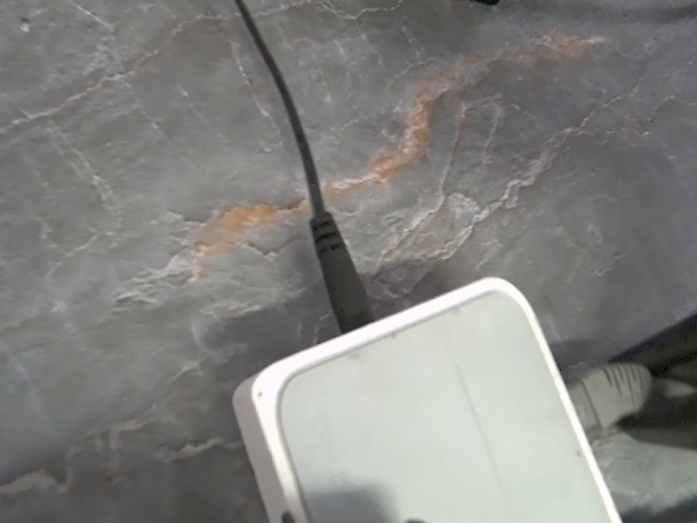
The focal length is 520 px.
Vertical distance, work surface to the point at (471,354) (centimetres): 2.3
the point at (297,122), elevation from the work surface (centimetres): 0.0
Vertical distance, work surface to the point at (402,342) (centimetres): 2.3
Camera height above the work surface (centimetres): 12.1
